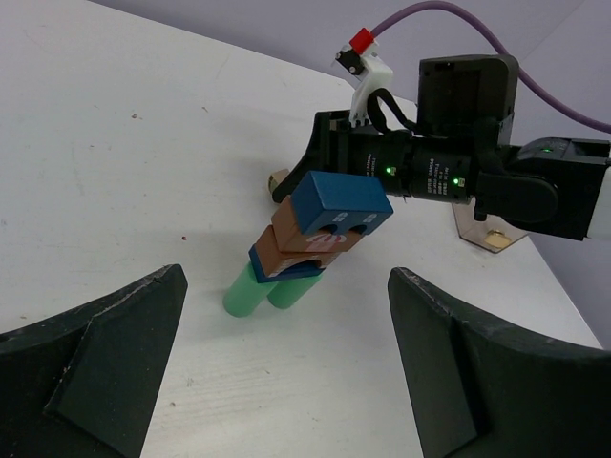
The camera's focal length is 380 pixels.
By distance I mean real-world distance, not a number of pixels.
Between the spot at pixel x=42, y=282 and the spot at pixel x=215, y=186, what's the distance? About 19 cm apart.
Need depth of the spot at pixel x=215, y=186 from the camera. I'd estimate 41 cm.
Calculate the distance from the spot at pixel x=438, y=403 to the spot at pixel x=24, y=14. About 56 cm, straight-line.
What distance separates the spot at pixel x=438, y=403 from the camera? It's about 10 cm away.
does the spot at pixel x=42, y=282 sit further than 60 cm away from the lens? No.
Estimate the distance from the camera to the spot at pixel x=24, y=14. The camera is 42 cm from the spot at pixel x=24, y=14.
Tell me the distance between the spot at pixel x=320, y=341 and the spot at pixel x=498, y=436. About 30 cm, straight-line.
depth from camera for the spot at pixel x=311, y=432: About 31 cm.
